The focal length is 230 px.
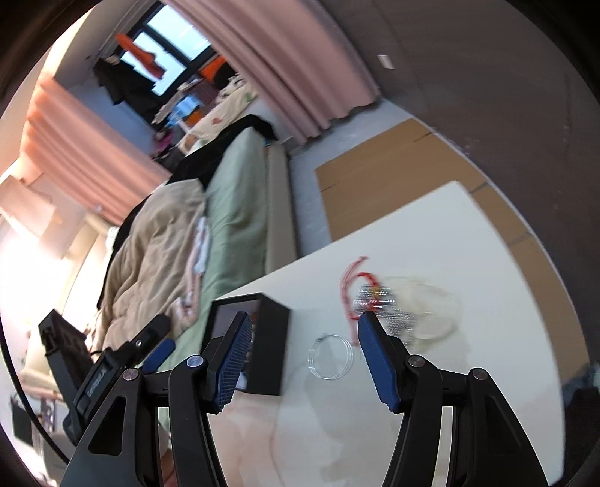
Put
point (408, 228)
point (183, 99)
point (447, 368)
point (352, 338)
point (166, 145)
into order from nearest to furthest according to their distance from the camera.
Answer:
point (447, 368)
point (352, 338)
point (408, 228)
point (183, 99)
point (166, 145)

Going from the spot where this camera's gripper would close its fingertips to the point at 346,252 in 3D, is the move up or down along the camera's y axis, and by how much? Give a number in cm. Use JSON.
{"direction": "up", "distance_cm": 4.3}

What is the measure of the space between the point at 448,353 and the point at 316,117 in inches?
60.94

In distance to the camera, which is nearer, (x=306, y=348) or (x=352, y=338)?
(x=352, y=338)

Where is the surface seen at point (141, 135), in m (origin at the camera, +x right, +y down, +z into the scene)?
(-1.735, -1.316, 1.757)

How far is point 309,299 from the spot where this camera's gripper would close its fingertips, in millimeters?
158

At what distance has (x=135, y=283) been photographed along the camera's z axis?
2.209 feet

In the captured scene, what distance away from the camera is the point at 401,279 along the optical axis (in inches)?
8.84

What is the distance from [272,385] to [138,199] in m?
2.17

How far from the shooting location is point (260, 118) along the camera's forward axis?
111.5 centimetres

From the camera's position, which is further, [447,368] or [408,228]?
[408,228]

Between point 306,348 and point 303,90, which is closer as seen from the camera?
point 306,348

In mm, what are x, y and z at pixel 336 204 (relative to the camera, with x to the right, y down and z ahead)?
(150, -245, 1032)

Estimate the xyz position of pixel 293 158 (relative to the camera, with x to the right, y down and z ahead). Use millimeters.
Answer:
(-71, -708, 1544)

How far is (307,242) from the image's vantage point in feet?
3.35

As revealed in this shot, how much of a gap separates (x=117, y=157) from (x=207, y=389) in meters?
2.12

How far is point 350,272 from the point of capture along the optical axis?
269mm

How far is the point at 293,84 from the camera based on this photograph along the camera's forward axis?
113.1 cm

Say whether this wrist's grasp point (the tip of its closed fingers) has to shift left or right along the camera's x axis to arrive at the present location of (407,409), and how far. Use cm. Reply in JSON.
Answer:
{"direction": "right", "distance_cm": 3.3}

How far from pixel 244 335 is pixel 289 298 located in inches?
8.08

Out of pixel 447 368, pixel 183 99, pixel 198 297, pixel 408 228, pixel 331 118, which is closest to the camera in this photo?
pixel 447 368

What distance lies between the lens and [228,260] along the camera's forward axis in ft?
1.71

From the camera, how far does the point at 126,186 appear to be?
5.072 ft

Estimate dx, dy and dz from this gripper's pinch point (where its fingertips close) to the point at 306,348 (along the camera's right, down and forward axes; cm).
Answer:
(0.3, 6.9, 12.3)

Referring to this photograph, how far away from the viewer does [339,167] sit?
1172 mm

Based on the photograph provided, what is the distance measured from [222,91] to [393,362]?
192.2 cm

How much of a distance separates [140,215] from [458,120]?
119.9 cm
